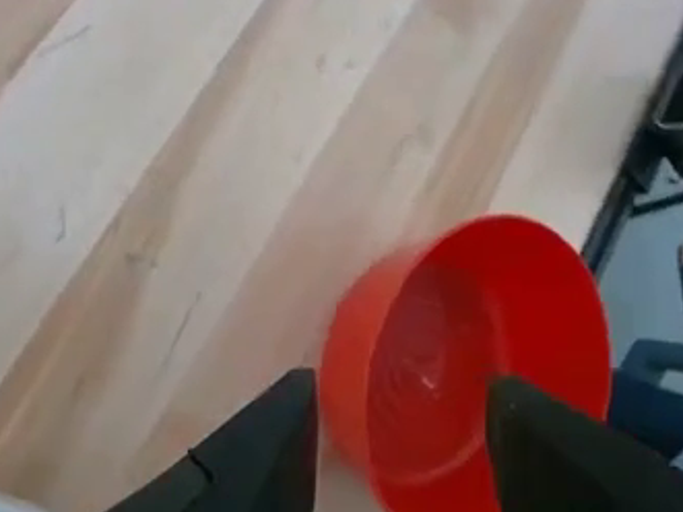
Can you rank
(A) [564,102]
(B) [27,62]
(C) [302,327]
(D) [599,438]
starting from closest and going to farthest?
1. (D) [599,438]
2. (B) [27,62]
3. (C) [302,327]
4. (A) [564,102]

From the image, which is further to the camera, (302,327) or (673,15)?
(673,15)

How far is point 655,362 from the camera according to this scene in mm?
938

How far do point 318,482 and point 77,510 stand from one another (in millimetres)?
86

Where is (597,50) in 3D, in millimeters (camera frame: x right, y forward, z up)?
(125, 330, 100)

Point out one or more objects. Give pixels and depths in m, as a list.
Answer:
- red bowl (471, 380): 0.283 m

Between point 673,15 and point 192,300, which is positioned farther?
point 673,15

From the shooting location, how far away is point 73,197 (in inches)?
7.63

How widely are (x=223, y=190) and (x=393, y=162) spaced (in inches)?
2.87

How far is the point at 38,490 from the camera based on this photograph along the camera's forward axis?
18.9 cm

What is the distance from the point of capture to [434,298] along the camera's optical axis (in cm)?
27.1

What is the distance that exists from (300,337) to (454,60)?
0.433ft

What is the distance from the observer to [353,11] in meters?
0.249

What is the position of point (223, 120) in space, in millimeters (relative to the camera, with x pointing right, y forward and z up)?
(-38, 220, 44)

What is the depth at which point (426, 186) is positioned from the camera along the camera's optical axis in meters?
0.270

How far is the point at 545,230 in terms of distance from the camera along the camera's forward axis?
9.67 inches

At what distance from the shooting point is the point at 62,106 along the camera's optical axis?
0.192m

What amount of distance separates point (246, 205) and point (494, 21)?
5.65 inches
